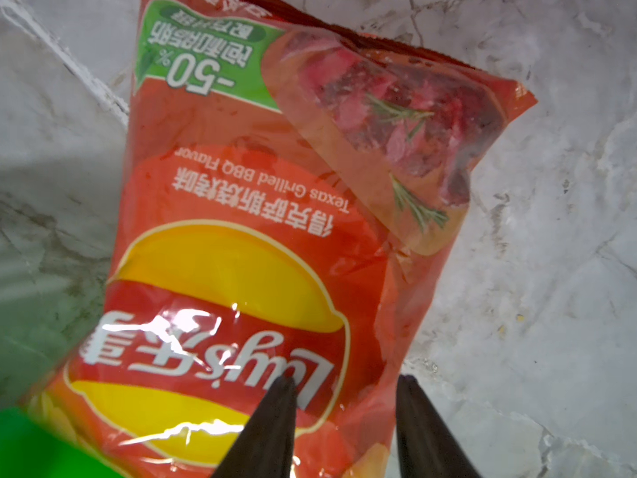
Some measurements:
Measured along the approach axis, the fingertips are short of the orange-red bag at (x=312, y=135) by 0.026 metres.
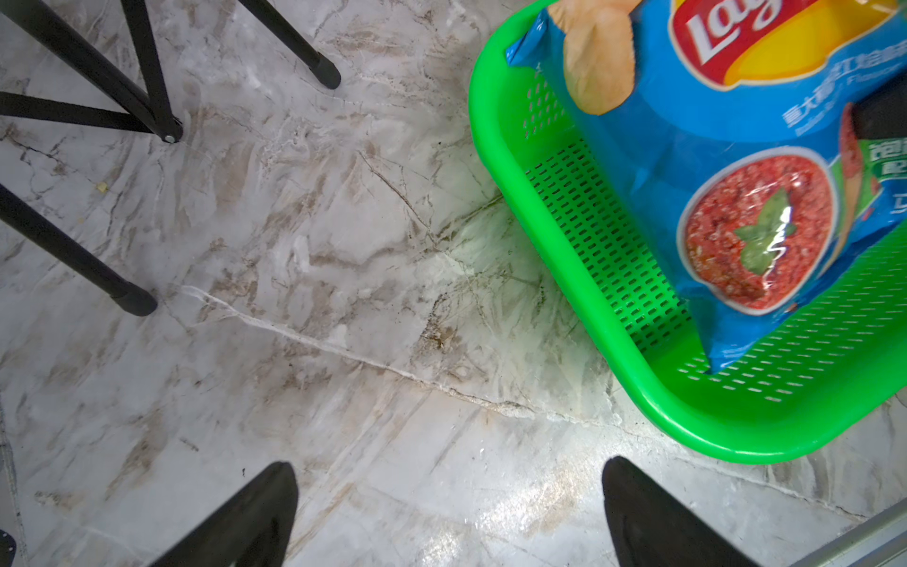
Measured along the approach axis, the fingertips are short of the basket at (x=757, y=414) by 0.050 metres.
